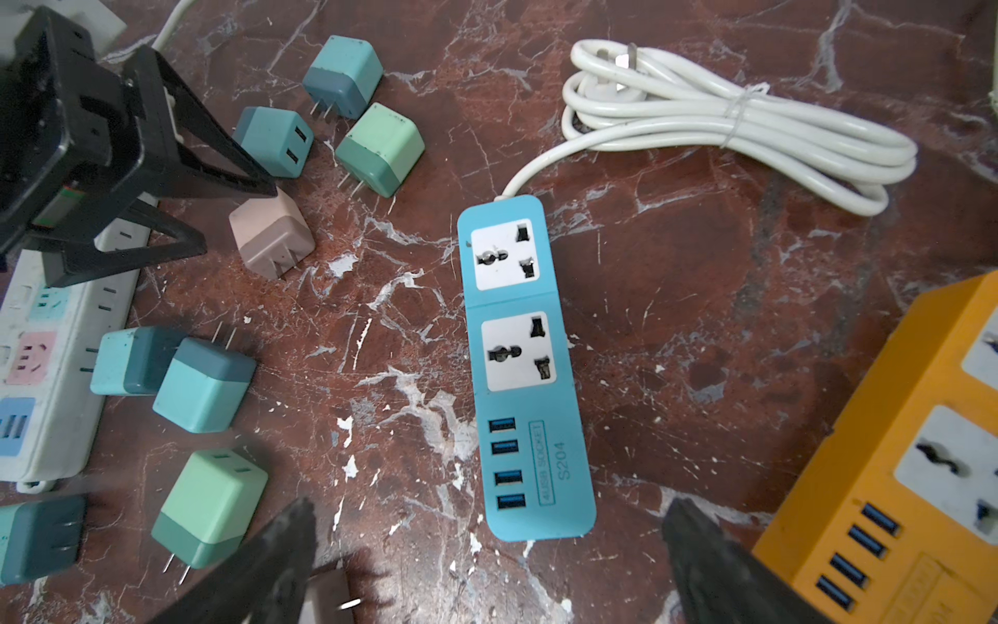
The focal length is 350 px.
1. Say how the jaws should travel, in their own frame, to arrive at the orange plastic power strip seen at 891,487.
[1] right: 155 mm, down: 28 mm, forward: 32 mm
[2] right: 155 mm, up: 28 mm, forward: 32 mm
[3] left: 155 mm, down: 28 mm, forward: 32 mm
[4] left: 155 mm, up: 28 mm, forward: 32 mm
1
